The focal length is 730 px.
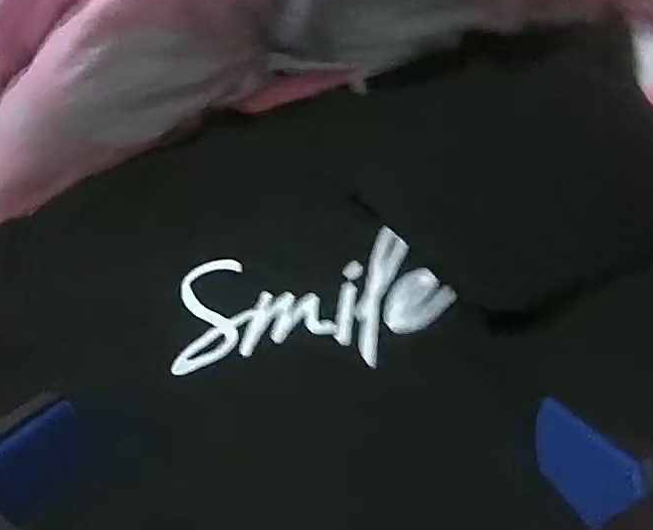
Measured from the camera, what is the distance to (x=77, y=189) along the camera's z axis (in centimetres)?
57.3

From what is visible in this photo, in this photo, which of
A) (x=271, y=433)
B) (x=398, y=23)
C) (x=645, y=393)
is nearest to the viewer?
(x=645, y=393)

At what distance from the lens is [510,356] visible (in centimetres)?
28.6

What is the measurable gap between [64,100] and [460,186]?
31.4 centimetres

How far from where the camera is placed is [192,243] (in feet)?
1.461

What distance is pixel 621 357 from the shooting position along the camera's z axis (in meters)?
0.261

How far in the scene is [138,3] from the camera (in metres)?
0.489

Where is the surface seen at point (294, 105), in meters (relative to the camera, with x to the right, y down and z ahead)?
(-0.023, -0.116, 0.536)

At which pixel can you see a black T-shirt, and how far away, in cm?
[415,439], 27.6 cm

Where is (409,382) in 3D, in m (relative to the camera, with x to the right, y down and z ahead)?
(0.033, 0.047, 0.298)

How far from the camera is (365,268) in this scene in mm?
366

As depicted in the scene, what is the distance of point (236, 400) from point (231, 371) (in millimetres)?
20

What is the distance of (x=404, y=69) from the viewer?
1.673 feet

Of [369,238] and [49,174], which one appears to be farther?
[49,174]

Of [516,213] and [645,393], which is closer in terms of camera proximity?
[645,393]

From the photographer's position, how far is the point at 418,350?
309mm

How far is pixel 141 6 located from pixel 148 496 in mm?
342

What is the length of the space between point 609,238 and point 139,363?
9.34 inches
